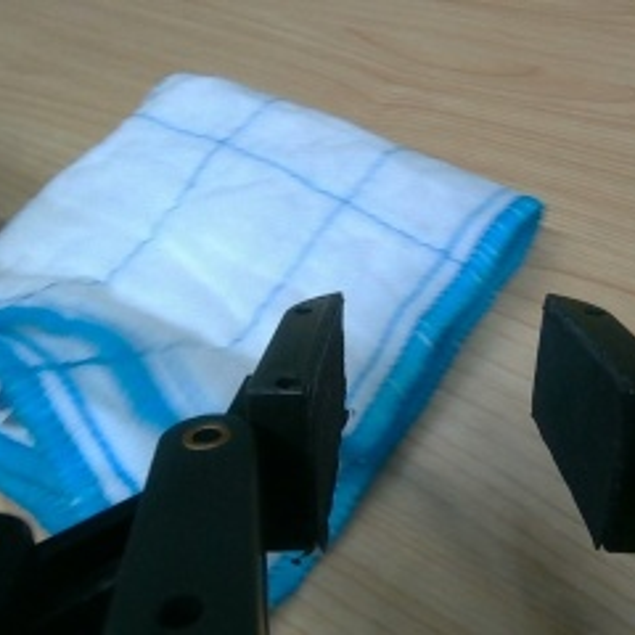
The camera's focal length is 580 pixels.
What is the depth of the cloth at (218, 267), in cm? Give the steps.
True span ~ 13.4 cm
Edge pixels: (44, 526), (322, 114)
Span in pixels = sqrt((322 - 44)**2 + (526 - 114)**2) = 497 px
Depth = focal length * true span / span in pixels = 580 * 13.4 / 497 = 15.6 cm
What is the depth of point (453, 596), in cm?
11.9
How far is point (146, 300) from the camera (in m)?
0.154
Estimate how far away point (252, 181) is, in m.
0.166
